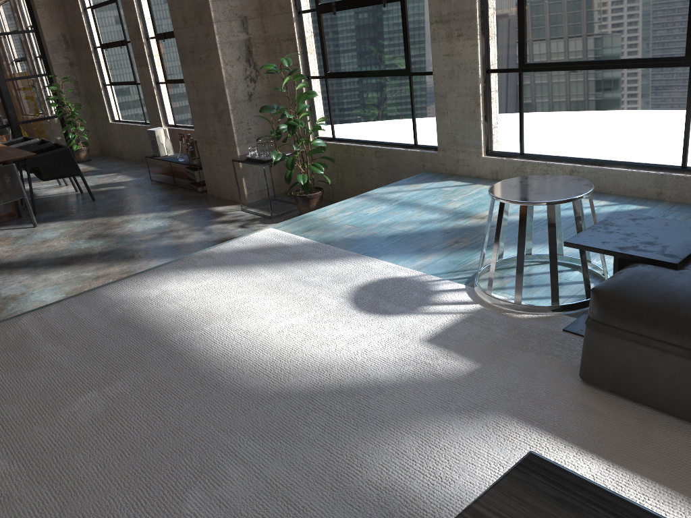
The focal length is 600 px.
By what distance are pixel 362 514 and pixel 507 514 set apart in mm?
574

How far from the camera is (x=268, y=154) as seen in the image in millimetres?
5951

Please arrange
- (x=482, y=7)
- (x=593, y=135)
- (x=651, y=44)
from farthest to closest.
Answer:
(x=482, y=7) > (x=593, y=135) > (x=651, y=44)

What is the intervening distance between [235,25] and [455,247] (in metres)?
4.01

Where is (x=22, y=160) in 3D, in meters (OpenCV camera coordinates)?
(-4.20, -1.28, 7.79)

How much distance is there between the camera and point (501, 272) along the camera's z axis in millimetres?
3033

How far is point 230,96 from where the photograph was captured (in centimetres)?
630

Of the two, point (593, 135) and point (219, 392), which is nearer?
point (219, 392)

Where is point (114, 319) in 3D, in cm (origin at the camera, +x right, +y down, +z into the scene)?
(-119, 31, 307)

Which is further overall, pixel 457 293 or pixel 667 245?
pixel 457 293

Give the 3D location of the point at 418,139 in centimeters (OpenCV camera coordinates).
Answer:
(64, -106, 528)

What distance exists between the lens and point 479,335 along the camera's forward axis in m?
2.47

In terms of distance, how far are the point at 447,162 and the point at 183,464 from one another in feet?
12.1

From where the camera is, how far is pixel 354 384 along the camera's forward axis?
88.0 inches

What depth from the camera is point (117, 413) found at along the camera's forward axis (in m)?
2.24

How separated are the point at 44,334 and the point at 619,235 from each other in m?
2.69

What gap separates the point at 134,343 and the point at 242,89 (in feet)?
13.9

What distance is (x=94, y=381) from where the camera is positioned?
2484 mm

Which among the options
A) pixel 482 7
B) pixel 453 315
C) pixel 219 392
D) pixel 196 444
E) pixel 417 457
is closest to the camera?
pixel 417 457

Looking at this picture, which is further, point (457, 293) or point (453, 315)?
point (457, 293)

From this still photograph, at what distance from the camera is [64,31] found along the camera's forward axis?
10.8 m

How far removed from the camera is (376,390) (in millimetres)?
2179

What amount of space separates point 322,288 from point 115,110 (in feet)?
29.1
